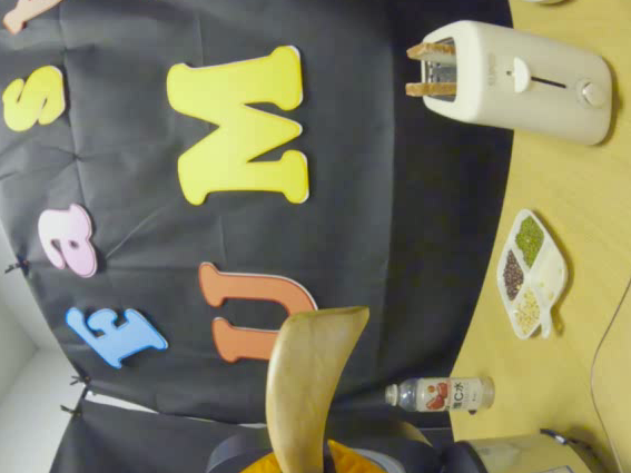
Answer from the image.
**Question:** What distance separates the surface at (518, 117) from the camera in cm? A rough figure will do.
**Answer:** 28 cm

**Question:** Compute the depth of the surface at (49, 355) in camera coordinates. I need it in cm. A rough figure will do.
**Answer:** 164 cm

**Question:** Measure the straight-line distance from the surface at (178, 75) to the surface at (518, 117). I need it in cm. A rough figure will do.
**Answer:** 65 cm

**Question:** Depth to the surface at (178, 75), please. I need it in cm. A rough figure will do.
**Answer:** 65 cm

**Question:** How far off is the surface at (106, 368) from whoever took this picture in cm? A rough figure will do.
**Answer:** 101 cm

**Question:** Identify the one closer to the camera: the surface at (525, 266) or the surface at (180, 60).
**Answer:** the surface at (525, 266)

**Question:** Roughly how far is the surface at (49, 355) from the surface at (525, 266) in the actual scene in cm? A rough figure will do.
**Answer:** 239 cm

